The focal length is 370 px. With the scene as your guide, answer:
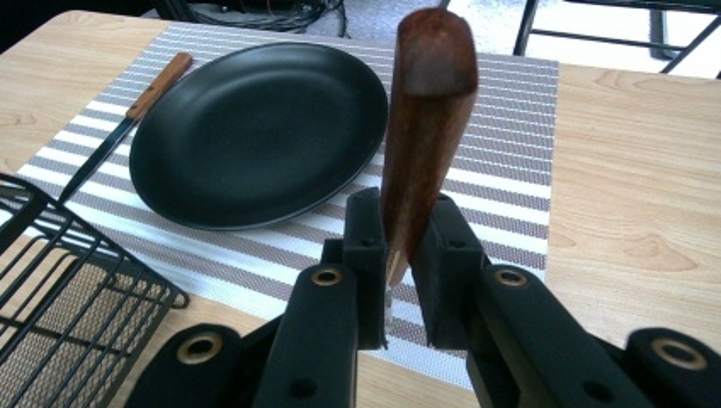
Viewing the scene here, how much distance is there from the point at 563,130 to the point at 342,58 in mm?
196

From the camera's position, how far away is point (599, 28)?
4.456 feet

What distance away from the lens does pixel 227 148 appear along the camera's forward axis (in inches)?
12.24

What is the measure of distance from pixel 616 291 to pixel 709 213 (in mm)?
91

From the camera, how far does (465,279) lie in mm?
76

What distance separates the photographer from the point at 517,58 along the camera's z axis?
1.141 feet

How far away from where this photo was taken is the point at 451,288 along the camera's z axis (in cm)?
7.7

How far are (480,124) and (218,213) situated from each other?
0.713 feet

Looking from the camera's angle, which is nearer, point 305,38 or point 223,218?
point 223,218

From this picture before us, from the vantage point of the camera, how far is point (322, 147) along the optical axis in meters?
0.299

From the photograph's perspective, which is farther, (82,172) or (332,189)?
(82,172)

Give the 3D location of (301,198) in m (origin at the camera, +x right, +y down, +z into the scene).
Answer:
(-0.041, -0.004, 0.260)

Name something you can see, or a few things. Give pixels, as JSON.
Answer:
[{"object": "handle", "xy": [425, 128]}]

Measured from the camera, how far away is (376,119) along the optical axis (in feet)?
0.953

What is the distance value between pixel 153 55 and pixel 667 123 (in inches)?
20.13

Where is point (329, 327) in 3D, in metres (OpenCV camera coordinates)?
(-0.005, 0.019, 0.058)

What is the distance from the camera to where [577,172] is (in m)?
0.270

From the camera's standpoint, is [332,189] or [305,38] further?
[305,38]
